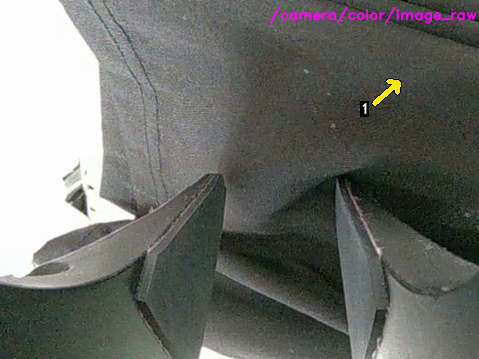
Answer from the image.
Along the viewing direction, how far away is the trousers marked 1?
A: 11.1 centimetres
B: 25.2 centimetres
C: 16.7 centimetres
A
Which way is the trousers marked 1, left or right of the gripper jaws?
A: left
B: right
B
